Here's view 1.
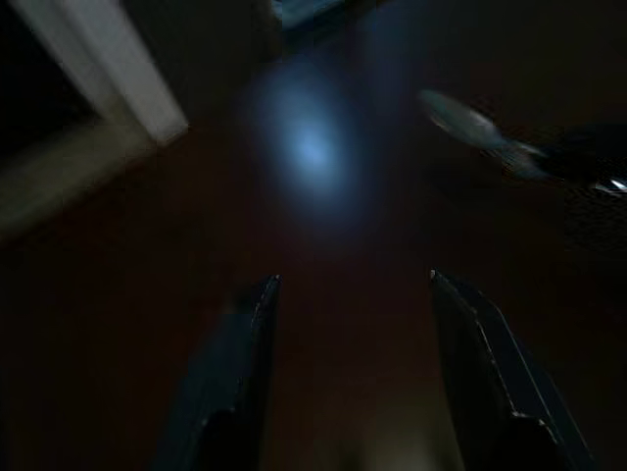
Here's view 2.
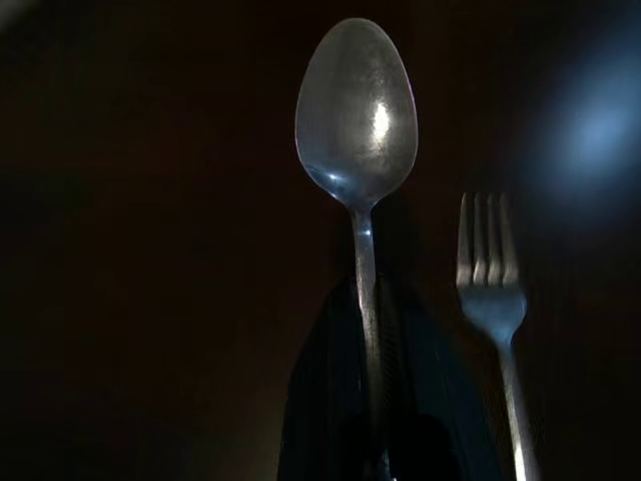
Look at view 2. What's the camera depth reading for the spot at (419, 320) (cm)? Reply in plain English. The distance between the lens and the spot at (419, 320) is 8.2 cm.
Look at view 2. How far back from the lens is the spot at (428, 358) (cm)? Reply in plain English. The photo places the spot at (428, 358) at a depth of 7.4 cm.
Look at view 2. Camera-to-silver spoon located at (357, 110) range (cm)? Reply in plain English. Seen from the camera, the silver spoon located at (357, 110) lies at a depth of 11.3 cm.
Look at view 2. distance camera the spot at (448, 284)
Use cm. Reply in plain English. The camera is separated from the spot at (448, 284) by 14.2 cm.
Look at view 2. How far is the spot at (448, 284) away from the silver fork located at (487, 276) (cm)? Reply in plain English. The spot at (448, 284) and the silver fork located at (487, 276) sit about 1.3 cm from each other.
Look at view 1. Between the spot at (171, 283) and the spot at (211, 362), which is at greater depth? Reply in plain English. Between the spot at (171, 283) and the spot at (211, 362), the more distant from the lens is the spot at (171, 283).
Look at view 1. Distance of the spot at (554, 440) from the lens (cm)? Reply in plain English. The depth at the spot at (554, 440) is 6.4 cm.
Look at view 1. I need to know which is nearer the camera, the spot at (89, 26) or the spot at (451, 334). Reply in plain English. Depth-wise, of the spot at (89, 26) and the spot at (451, 334), the nearer is the spot at (451, 334).
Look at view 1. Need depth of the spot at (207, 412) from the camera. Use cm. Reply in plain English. From where the picture was taken, the spot at (207, 412) is about 6.6 cm away.
